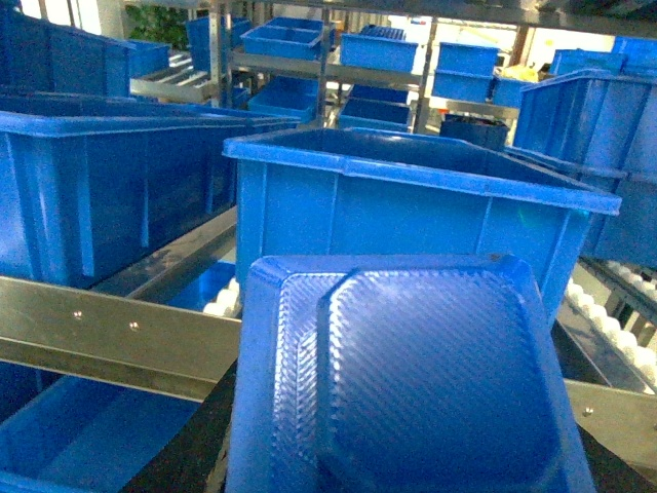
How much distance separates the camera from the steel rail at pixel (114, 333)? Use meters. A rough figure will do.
0.39
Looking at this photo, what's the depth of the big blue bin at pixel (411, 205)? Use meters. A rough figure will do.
0.36
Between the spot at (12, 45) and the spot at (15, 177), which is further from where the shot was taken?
spot at (12, 45)
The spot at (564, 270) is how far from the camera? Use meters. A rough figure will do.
0.37
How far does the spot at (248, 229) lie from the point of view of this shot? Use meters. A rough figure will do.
0.40
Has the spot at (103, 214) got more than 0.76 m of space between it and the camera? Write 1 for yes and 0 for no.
0
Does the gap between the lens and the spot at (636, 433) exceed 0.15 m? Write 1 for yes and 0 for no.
1
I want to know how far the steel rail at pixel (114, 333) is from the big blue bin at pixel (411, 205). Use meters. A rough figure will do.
0.30
